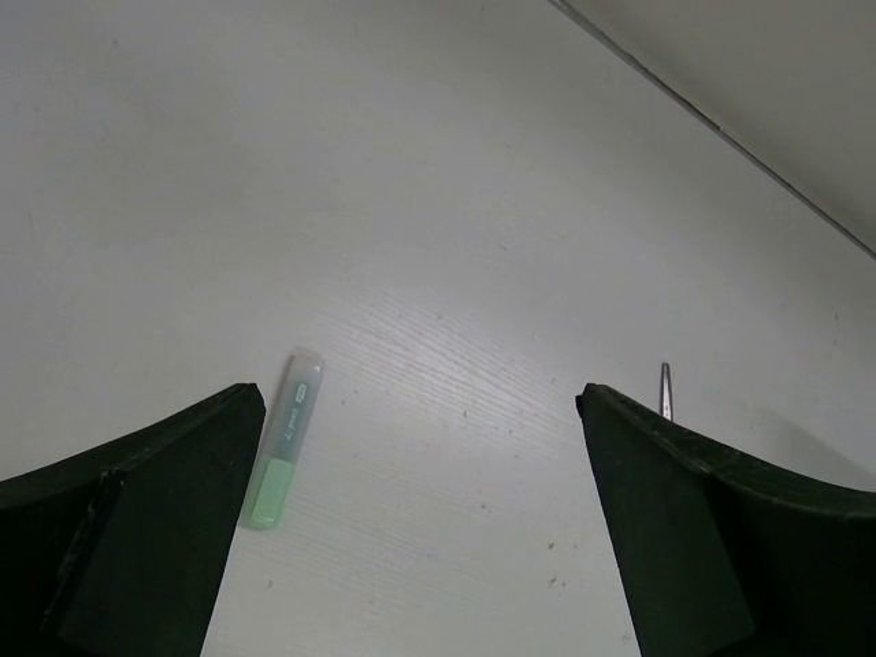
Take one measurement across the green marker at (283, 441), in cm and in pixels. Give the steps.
Real size ≈ 11.9 cm
Edge pixels: (257, 528), (310, 353)
Apparent size = √((310 − 257)² + (528 − 353)²) = 183 px
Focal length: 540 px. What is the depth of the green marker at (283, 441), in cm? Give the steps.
Distance = focal length × real size / apparent size = 540 × 11.9 / 183 = 35.1 cm
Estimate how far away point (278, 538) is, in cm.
35.5
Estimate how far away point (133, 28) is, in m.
0.373
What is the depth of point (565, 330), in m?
0.477
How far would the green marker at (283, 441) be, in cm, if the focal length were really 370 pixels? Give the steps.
Distance = focal length × real size / apparent size = 370 × 11.9 / 183 = 24.1 cm
